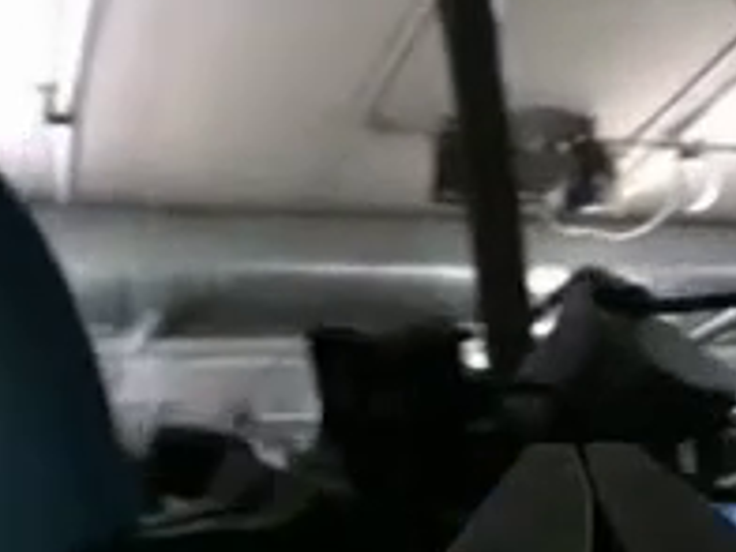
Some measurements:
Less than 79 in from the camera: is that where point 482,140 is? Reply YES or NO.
YES
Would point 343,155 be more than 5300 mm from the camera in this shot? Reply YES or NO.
NO
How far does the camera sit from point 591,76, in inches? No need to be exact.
151 in
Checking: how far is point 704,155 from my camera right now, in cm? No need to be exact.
425 cm
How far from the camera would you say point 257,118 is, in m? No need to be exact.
3.85 m
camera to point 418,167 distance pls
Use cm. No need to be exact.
413 cm
